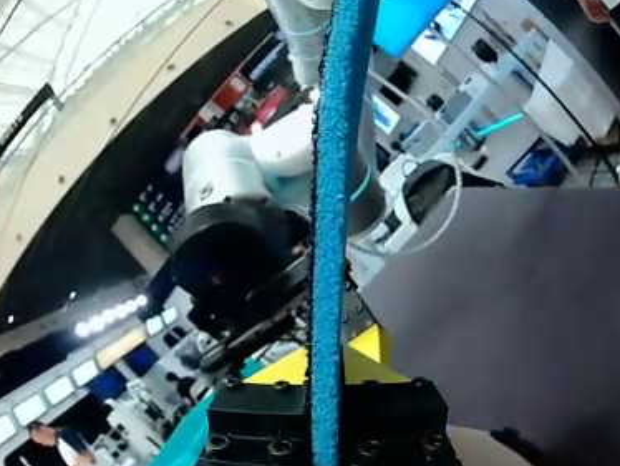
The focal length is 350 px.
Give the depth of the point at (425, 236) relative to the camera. Somewhere near 34.1 in.
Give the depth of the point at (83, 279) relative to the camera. Somewhere near 214.3 in.
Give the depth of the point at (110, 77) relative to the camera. Somewhere near 187.6 in.
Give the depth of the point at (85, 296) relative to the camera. Somewhere near 213.6 in.
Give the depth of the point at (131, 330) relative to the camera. Somewhere near 217.9 in.
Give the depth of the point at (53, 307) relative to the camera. Somewhere near 205.8 in.
